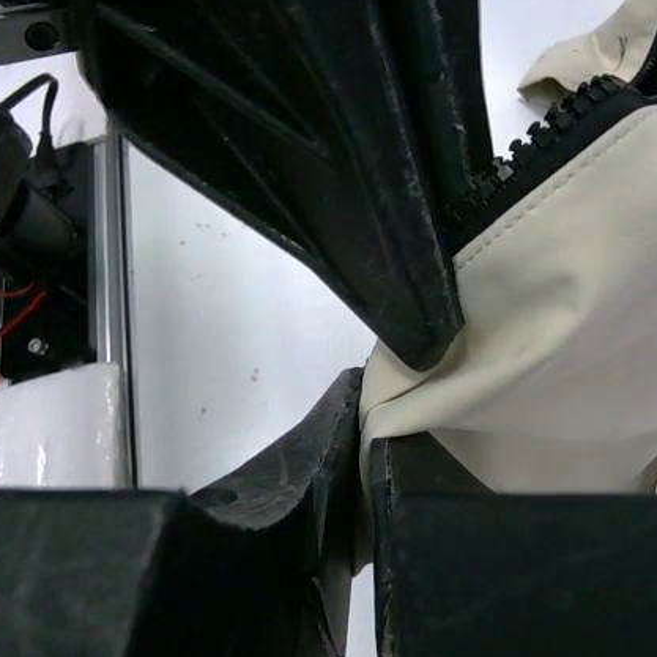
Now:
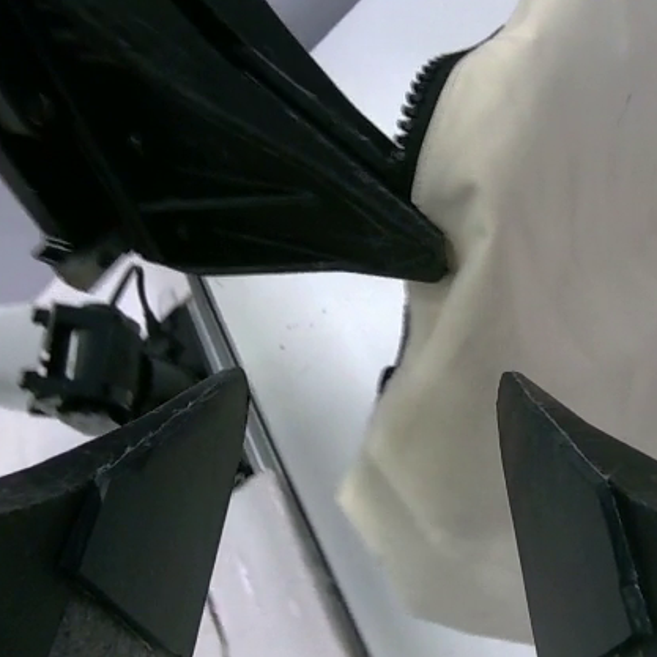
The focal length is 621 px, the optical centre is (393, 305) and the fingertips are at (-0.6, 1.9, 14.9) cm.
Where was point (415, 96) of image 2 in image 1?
[559, 117]
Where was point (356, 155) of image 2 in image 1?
[427, 147]
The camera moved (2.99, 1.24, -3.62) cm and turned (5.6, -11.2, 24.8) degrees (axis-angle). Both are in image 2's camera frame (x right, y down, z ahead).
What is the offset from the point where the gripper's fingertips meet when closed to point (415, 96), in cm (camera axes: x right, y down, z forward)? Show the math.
Same point in image 1: (559, 117)
Lens distortion: small
With the camera's turn undone = (559, 117) rotated by (-5.6, 11.2, -24.8) degrees = (599, 91)
Disparity in x = 599 − 415 = 184 px
Pixels from centre = 599 − 393 = 206 px
Depth = (focal length × move right − pixels from centre × move ahead) ÷ disparity = (621 × 2.99 − 206 × (-3.62)) ÷ 184 = (1856.79 − (-745.72)) ÷ 184 = 2602.51 ÷ 184 = 14.1 cm
Right of the camera = (x − centre x) × depth ÷ focal length = (415 − 393) × 14.1 ÷ 621 = 0.5 cm
Down from the camera = (y − centre y) × depth ÷ focal length = (96 − 305) × 14.1 ÷ 621 = -4.7 cm
From the fingertips = (right, down, depth) − fingertips = (0.5, -4.7, 14.1) − (-0.6, 1.9, 14.9) = (1.1, -6.6, -0.8) cm
Between the fingers? no
